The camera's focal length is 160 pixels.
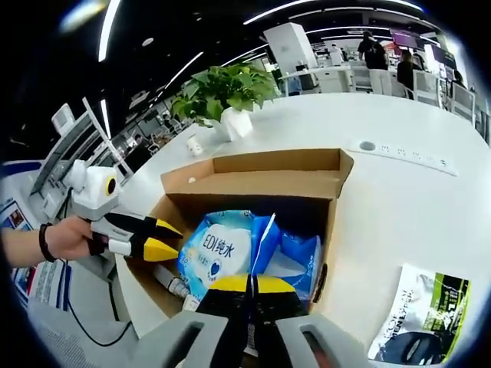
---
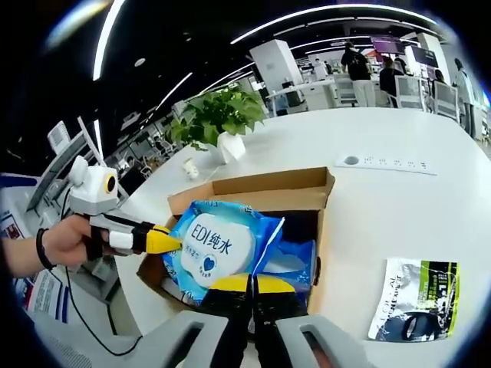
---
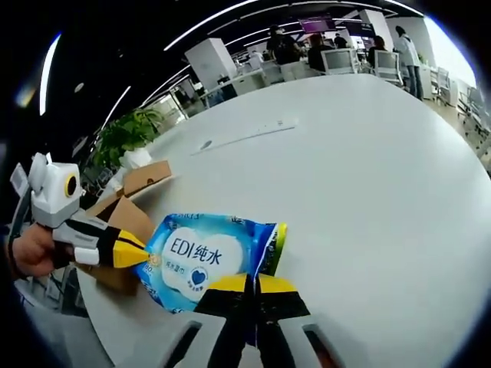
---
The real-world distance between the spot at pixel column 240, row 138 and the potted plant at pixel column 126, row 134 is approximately 532mm.
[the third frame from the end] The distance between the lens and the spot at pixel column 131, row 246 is 150mm.
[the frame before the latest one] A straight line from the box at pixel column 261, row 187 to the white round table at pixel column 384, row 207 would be 270mm long.
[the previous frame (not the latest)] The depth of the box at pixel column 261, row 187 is 379mm.
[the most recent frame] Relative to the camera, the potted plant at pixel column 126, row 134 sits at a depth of 495mm.
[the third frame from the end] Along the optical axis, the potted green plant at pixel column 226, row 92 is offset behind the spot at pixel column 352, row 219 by 238mm.
